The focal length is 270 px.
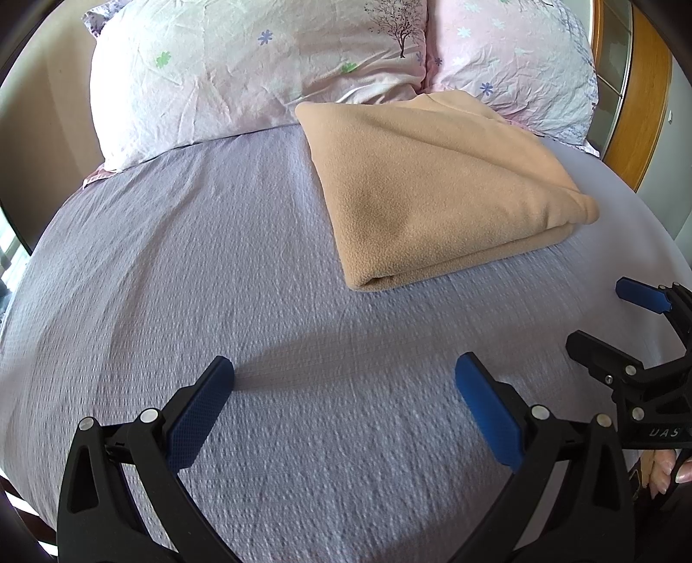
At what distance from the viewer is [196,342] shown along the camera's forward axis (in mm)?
114

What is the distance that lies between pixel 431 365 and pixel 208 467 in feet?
0.35

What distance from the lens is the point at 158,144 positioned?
0.826 ft

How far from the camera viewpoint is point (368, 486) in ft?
0.26

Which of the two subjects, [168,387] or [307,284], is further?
[307,284]

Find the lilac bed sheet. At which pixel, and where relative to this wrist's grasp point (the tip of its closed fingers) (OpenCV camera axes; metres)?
[173,260], offset (-0.108, -0.047, 0.017)

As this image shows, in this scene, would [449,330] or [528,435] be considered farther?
[449,330]

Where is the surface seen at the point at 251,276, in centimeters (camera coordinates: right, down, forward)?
(-4.8, -0.2, 14.0)

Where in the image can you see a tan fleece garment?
(436,186)

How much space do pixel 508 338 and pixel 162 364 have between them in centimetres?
17.8

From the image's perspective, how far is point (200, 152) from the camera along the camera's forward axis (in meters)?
0.25

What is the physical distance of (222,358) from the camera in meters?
0.10

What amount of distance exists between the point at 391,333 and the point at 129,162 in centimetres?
39.0

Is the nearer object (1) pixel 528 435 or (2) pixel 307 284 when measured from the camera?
(1) pixel 528 435

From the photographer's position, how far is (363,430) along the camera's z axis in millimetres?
93

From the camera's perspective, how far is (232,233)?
0.16 metres

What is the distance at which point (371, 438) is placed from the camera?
0.298ft

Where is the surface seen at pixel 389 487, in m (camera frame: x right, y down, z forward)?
(0.019, 0.080, 0.077)

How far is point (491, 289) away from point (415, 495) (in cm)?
11.7
